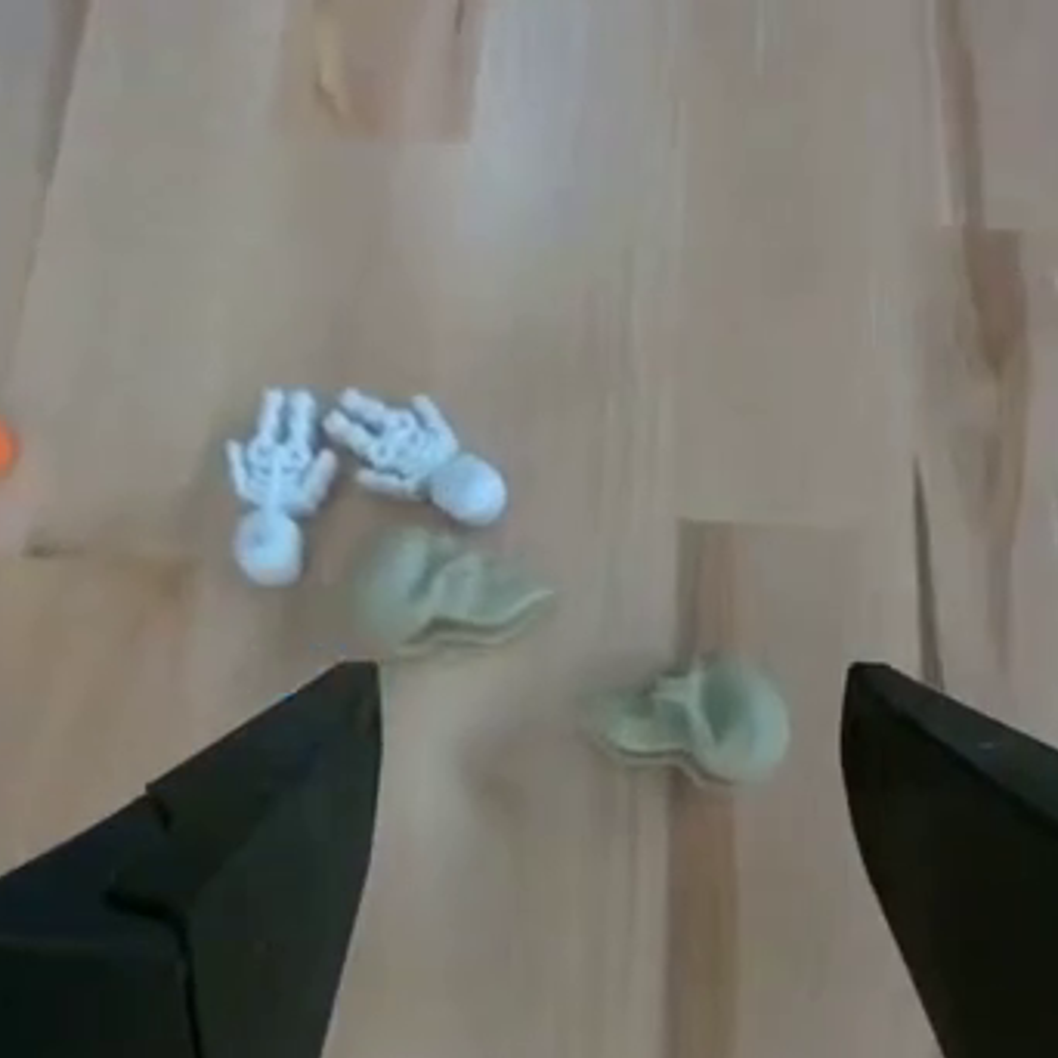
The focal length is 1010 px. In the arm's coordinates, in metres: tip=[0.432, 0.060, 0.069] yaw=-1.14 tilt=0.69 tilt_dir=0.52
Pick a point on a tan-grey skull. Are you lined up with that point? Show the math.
Tan-grey skull: at (697, 722)
Spot straight below the gripper: (626, 783)
Offset right in the image ≈ 0.013 m
Offset up in the image ≈ 0.011 m
Image right, in the arm's axes = (cos(yaw), sin(yaw)) = (cos(-1.14), sin(-1.14)) = (0.418, -0.909)
Image up, in the arm's axes = (-sin(yaw), cos(yaw)) = (0.909, 0.418)
Move = offset right × image right + offset up × image up = 0.013 × (0.418, -0.909) + 0.011 × (0.909, 0.418) = (0.015, -0.007) m
Target = tip + move = (0.432, 0.060) + (0.015, -0.007) = (0.447, 0.053) m
Length of the move = √(0.015² + (-0.007)²) = 0.017 m
Lined up (within 0.02 m)? 0.017 < 0.02, so yes
